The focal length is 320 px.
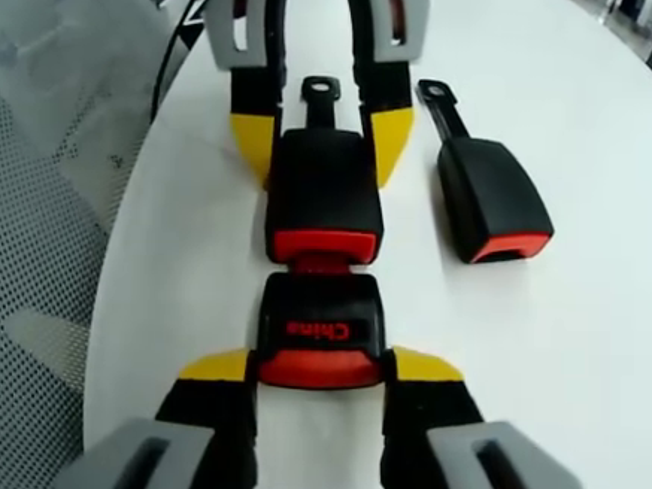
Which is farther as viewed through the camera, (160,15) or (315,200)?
(160,15)

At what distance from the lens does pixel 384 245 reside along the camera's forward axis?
0.157 meters

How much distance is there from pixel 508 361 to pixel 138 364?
178 millimetres

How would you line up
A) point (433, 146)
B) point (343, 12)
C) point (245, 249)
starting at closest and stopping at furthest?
1. point (245, 249)
2. point (433, 146)
3. point (343, 12)

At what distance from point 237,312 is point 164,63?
0.728ft

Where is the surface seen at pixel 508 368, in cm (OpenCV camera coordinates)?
(9.1, 6.4, 13.0)

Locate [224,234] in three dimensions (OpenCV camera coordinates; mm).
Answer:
(-52, -4, 156)

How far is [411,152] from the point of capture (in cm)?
18.7

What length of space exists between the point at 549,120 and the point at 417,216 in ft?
0.637

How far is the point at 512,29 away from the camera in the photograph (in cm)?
32.5

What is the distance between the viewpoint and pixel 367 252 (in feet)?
0.440

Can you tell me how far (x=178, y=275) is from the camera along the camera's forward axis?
0.145m

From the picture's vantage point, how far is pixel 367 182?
5.52 inches

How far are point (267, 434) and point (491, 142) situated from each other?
0.195 meters

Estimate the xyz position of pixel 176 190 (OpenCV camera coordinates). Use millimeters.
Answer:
(-87, -30, 167)

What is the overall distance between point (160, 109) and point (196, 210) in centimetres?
10.8

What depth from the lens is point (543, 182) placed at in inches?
7.27

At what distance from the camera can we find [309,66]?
22.8 centimetres

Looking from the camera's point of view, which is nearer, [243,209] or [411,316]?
[411,316]

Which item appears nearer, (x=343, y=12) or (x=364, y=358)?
(x=364, y=358)

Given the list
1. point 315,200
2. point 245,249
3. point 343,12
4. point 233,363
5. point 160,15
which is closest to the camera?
point 233,363

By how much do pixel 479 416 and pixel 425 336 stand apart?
0.233 feet

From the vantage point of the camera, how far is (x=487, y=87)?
23.3 centimetres
